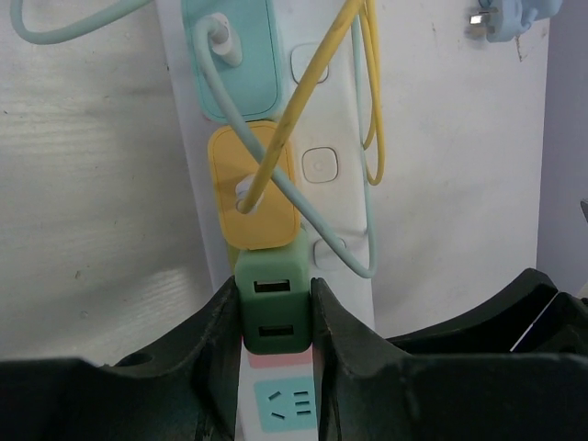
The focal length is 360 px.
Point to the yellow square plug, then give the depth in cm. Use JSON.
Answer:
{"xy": [256, 197], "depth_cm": 11.2}

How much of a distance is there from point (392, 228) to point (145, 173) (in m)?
0.195

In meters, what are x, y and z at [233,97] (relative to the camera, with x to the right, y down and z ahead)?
(-0.024, -0.045, 0.127)

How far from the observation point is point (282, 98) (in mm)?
128

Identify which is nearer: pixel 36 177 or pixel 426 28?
pixel 36 177

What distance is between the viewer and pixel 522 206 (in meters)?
0.459

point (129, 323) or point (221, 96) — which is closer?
point (221, 96)

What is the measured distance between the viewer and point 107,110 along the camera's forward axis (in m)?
0.156

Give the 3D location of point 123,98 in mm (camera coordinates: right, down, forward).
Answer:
(-79, -56, 159)

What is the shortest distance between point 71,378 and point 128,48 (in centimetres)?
16.4

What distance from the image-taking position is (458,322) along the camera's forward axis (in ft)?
0.669

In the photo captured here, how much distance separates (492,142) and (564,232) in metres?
0.250

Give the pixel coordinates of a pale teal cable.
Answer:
[303, 207]

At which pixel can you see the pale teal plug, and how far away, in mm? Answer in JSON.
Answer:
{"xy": [230, 55], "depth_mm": 119}

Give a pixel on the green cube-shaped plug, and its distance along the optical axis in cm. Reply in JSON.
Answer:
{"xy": [272, 308], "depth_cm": 12.7}

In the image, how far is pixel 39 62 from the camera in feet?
0.457

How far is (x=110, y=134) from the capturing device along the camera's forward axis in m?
0.158

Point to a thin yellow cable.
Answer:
(321, 64)

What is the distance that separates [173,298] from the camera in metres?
0.185

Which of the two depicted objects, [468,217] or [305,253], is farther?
[468,217]

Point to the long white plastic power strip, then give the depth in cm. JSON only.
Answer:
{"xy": [323, 165], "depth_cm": 15.9}

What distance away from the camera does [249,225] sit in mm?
126

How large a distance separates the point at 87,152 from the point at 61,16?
53 mm
